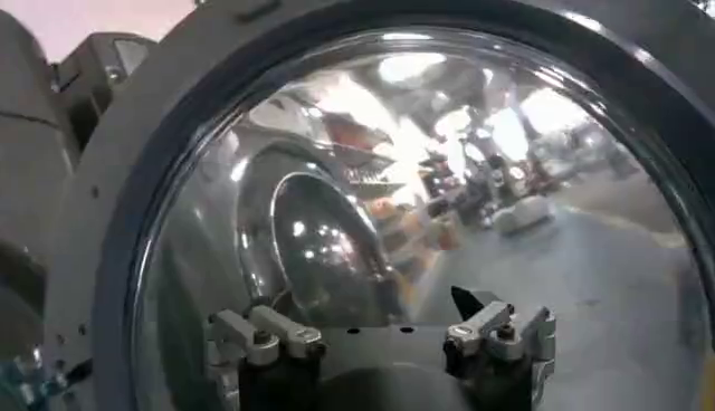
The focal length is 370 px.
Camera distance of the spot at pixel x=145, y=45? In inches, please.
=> Roughly 20.3 inches.
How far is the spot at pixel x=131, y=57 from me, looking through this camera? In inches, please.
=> Roughly 19.4 inches.
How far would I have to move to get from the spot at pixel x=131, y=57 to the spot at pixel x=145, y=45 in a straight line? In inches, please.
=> Roughly 1.4 inches.
